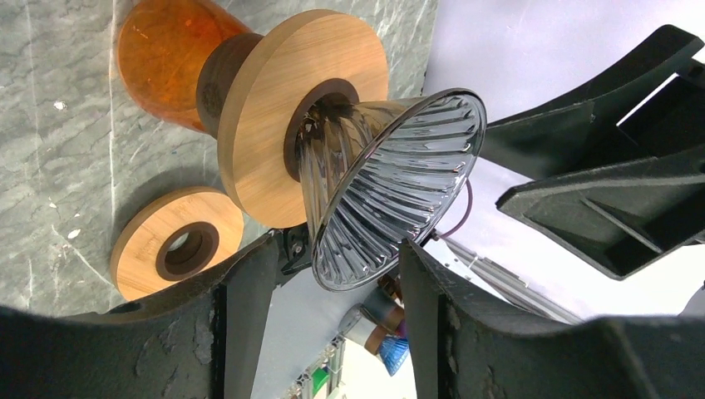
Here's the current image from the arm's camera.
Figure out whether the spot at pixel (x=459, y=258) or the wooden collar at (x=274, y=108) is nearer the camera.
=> wooden collar at (x=274, y=108)
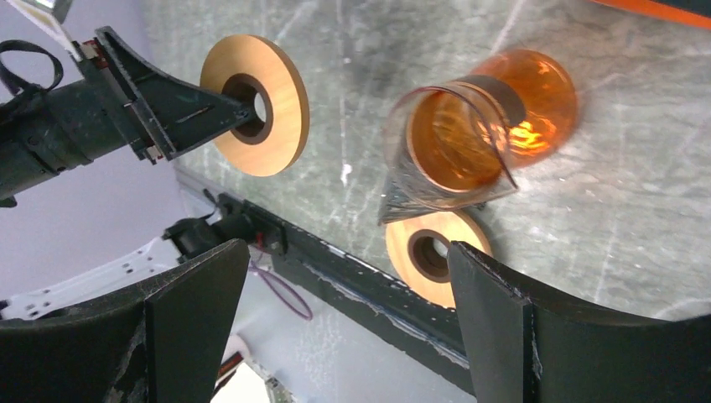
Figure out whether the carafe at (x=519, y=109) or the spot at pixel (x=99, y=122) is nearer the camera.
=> carafe at (x=519, y=109)
